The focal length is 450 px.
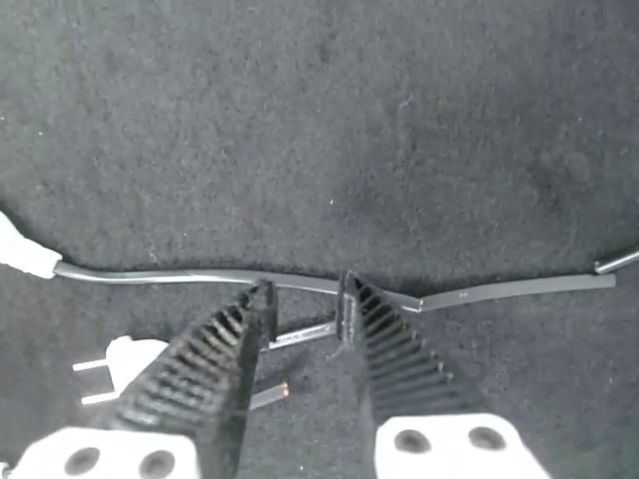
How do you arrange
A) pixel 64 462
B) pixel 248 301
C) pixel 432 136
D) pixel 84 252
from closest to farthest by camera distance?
pixel 64 462, pixel 248 301, pixel 432 136, pixel 84 252

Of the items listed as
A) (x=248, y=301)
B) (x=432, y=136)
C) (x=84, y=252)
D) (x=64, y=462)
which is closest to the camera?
(x=64, y=462)

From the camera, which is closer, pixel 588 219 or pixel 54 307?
pixel 588 219

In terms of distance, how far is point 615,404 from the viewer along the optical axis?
0.476ft

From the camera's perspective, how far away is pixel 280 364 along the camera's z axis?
0.158m

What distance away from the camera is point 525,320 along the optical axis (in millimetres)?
144

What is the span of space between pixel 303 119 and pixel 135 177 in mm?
60

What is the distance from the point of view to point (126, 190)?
0.504 feet

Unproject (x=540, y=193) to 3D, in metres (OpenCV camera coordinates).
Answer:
(0.068, -0.012, 0.136)

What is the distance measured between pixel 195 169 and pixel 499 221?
3.86 inches

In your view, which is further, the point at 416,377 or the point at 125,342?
the point at 125,342

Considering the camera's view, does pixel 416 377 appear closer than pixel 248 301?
Yes

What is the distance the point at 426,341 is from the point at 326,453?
8.6 centimetres

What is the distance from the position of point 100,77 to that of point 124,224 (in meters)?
0.048

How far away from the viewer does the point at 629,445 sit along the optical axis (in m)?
0.147

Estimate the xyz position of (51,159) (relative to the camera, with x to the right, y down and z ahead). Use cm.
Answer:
(-8.9, -2.5, 15.5)

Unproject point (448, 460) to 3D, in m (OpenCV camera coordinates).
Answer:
(0.021, 0.036, 0.072)

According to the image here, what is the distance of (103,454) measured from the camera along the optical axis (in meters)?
0.072

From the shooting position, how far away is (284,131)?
0.143 m

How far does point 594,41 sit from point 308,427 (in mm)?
151

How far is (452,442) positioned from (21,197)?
0.518 feet

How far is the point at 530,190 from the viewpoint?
0.137m

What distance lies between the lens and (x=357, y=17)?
134mm
